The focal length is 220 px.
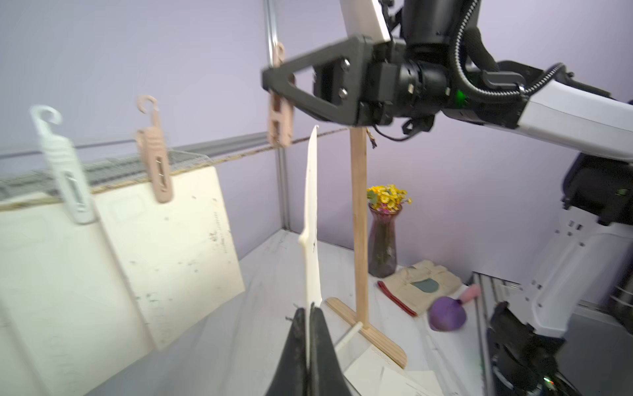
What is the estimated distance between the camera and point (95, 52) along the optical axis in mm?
415

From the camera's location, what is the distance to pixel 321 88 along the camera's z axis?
214mm

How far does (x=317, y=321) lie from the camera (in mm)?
82

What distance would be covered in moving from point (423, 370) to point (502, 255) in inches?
17.04

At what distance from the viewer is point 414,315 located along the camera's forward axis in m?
0.568

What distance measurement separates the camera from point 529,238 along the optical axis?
0.616m

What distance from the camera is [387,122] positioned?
0.214 metres

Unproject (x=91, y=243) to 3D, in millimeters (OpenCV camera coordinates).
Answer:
(-164, 34, 166)

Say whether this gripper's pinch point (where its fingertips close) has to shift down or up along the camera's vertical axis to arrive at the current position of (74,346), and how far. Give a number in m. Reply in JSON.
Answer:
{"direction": "down", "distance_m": 0.057}

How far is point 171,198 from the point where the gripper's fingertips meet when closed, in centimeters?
17.0

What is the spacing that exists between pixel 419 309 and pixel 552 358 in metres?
0.243

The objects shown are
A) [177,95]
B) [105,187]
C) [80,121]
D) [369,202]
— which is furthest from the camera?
[369,202]

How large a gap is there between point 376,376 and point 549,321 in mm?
308

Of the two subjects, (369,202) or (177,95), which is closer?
(177,95)

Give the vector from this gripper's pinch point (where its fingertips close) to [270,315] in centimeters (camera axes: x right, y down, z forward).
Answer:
(-10.9, 24.7, 49.1)

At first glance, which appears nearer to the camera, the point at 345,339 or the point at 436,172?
the point at 345,339

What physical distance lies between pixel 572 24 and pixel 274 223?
3.242ft

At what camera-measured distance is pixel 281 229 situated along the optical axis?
103.2cm

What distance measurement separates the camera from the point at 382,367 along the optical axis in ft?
1.502

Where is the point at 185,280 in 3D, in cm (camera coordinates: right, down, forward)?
(-12.4, 7.9, 22.0)

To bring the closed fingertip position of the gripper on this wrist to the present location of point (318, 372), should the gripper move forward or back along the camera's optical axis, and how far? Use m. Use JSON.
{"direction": "back", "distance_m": 0.033}

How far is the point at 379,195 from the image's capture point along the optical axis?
2.080 ft

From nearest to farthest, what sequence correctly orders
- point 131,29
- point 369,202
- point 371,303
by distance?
point 131,29 < point 371,303 < point 369,202

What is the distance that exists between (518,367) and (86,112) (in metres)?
0.904

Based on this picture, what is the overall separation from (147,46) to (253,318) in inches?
25.30

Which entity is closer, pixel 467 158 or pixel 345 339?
pixel 345 339

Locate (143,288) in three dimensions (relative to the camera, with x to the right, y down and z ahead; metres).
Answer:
(-0.146, 0.076, 0.194)
